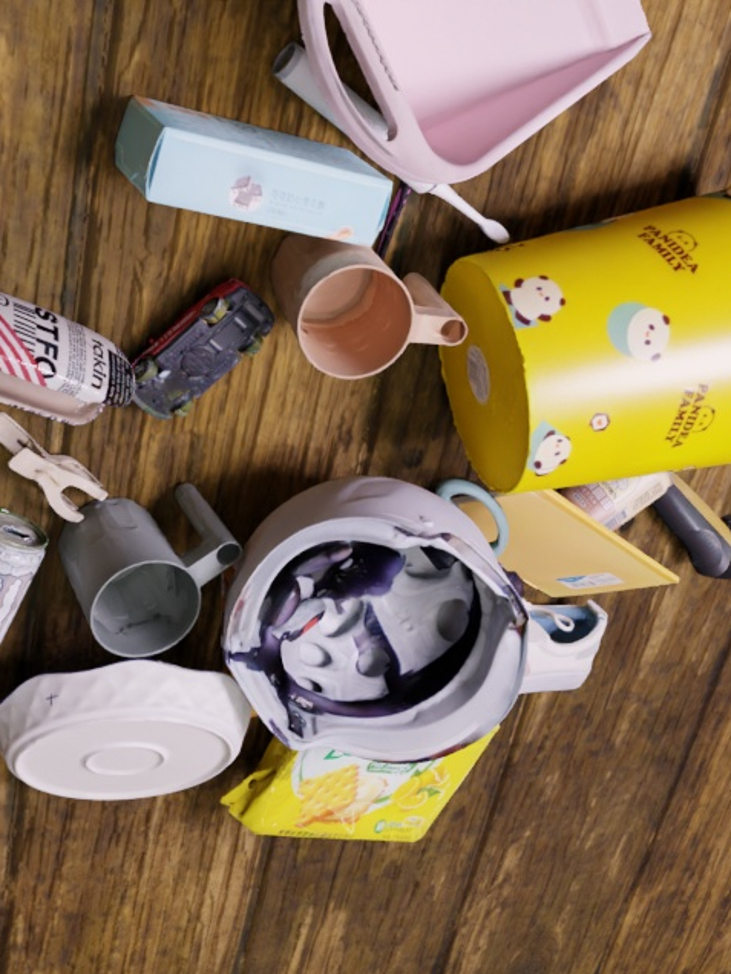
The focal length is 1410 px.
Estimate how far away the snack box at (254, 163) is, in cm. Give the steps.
Opposite edges: (116, 141), (388, 209)
Actual size ≈ 19.0 cm
Apparent size = √((388 − 116)² + (209 − 141)²) = 280 px
Depth = focal length × actual size / apparent size = 1410 × 19.0 / 280 = 95.7 cm
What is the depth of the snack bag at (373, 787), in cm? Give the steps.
Opposite edges: (225, 794), (459, 787)
Actual size ≈ 21.4 cm
Apparent size = √((459 − 225)² + (794 − 787)²) = 234 px
Depth = focal length × actual size / apparent size = 1410 × 21.4 / 234 = 128.9 cm
